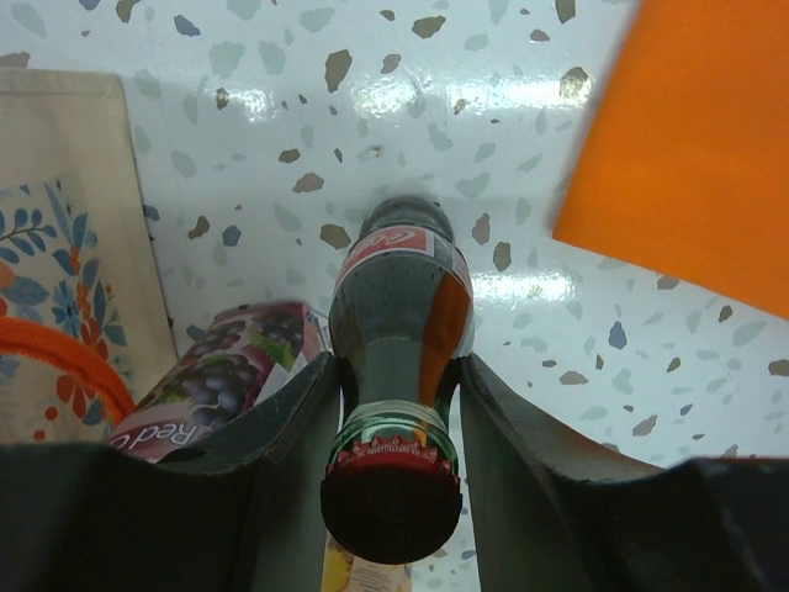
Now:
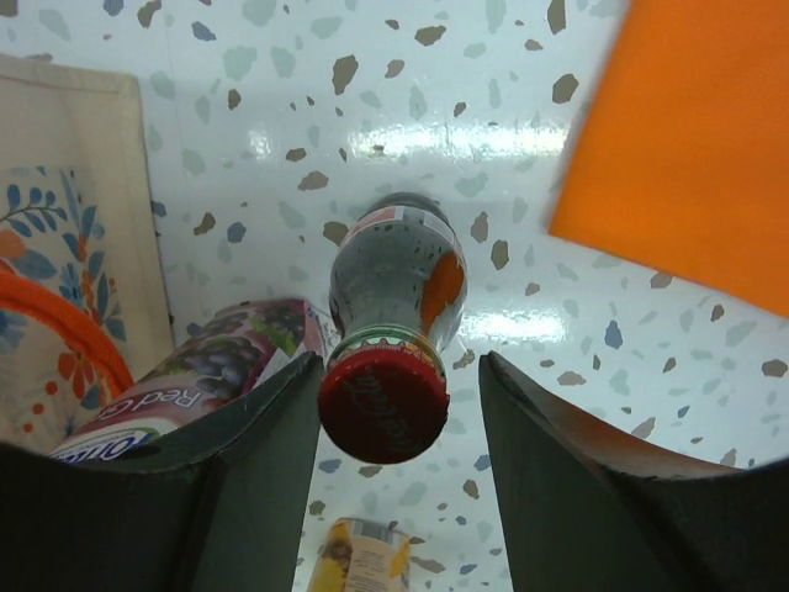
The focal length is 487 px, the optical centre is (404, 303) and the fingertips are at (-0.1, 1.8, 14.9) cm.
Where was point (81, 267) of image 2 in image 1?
[75, 280]
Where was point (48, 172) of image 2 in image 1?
[33, 189]
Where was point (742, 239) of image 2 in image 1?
[754, 245]
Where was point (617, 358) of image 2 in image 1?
[620, 358]
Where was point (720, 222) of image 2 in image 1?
[732, 227]
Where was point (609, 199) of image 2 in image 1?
[616, 203]
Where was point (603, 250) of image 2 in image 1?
[609, 255]
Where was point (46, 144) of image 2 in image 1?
[28, 159]
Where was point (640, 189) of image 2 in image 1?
[649, 193]
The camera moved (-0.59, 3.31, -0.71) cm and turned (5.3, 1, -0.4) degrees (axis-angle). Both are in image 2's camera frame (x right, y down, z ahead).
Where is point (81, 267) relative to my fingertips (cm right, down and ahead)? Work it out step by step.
Same point in image 1: (75, 280)
Lens distortion: small
Corrected for the turn = (75, 280) rotated by (-5.3, -1, 0.4) degrees = (63, 323)
Parallax in y = 323 - 267 = 56 px
Pixels from centre = 323 - 303 = 20 px
Depth = (focal length * move down - pixels from centre * move ahead) / parallax = (487 * 3.31 - 20 * (-0.71)) / 56 = (1611.97 - (-14.2)) / 56 = 1626.17 / 56 = 29.0 cm
Right of the camera ~ -19.5 cm
Down from the camera ~ -2.2 cm
Offset = (right, down, depth) - fingertips = (-19.5, -2.2, 29.0) - (-0.1, 1.8, 14.9) = (-19.4, -4.0, 14.1) cm
Would the fingertips close on that exact spot? no
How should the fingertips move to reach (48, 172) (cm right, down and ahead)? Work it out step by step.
Same point in image 1: (33, 189)
Lens distortion: small
Corrected for the turn = (33, 189) rotated by (-5.3, -1, 0.4) degrees = (27, 232)
Parallax in y = 232 - 172 = 60 px
Pixels from centre = 232 - 303 = -71 px
Depth = (focal length * move down - pixels from centre * move ahead) / parallax = (487 * 3.31 - (-71) * (-0.71)) / 60 = (1611.97 - 50.41) / 60 = 1561.56 / 60 = 26.0 cm
Right of the camera ~ -19.3 cm
Down from the camera ~ -7.1 cm
Offset = (right, down, depth) - fingertips = (-19.3, -7.1, 26.0) - (-0.1, 1.8, 14.9) = (-19.2, -8.9, 11.1) cm
Would the fingertips close on that exact spot? no
